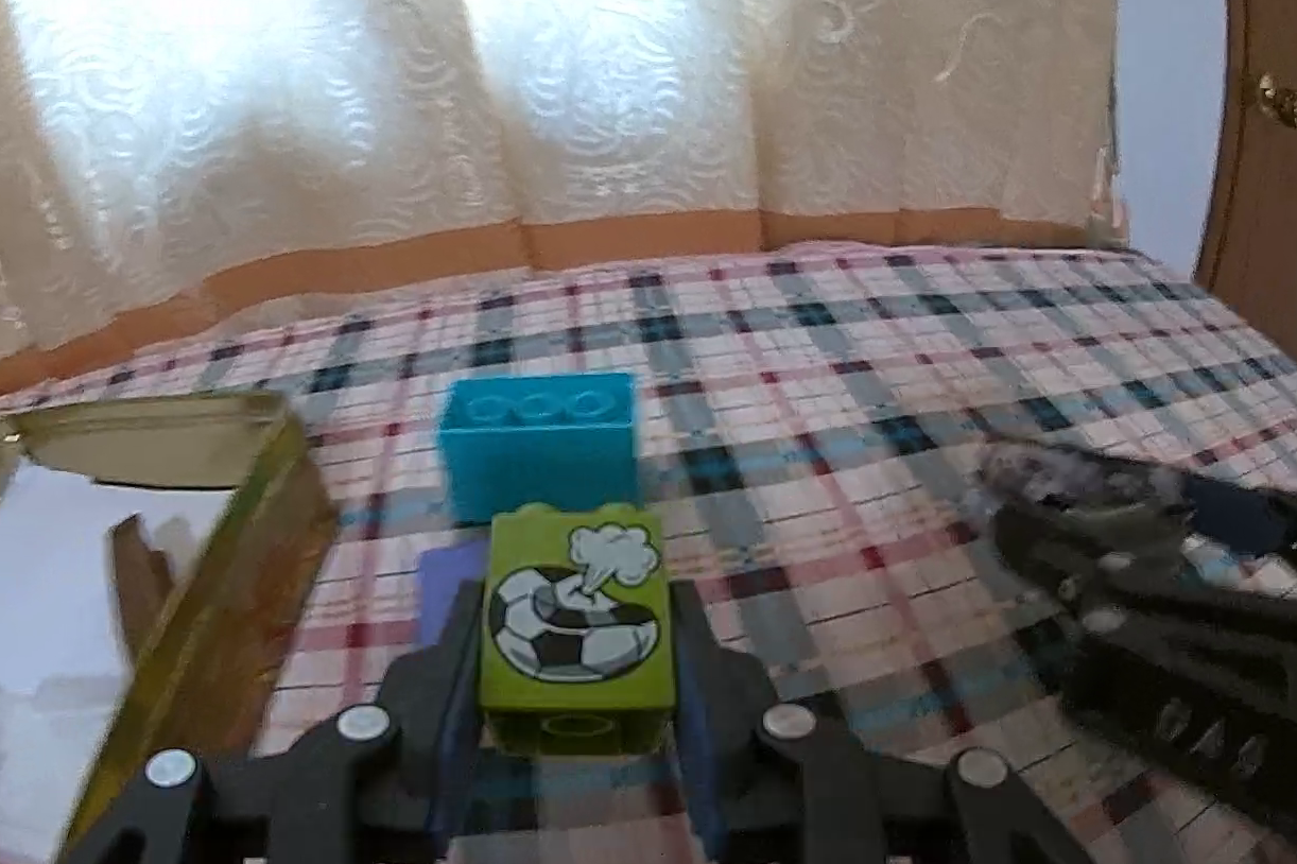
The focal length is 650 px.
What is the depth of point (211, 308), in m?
0.374
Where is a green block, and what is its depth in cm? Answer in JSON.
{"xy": [578, 671], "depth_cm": 9.8}
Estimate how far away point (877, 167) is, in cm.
35.9
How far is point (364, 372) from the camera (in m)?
0.317
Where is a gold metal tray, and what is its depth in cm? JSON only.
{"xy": [207, 671], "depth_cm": 13.9}
